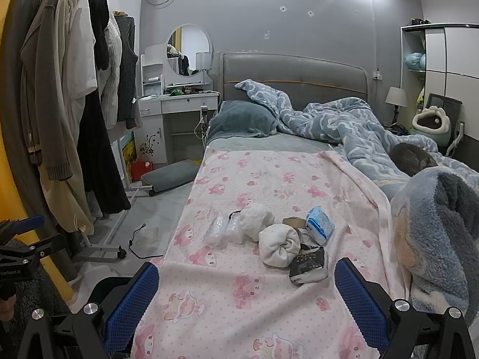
If the headboard located at (293,77) stays put, does the blue-and-white pack need a nudge closer to the camera or farther from the camera to meet it? Return JSON.
=> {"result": "farther"}
To end up at the headboard located at (293,77), should the grey cat be nudged left or right? Return JSON.
=> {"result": "left"}
To reach the white dresser, does the headboard located at (293,77) need to go left or right, judging by the image? Return JSON.
=> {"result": "left"}
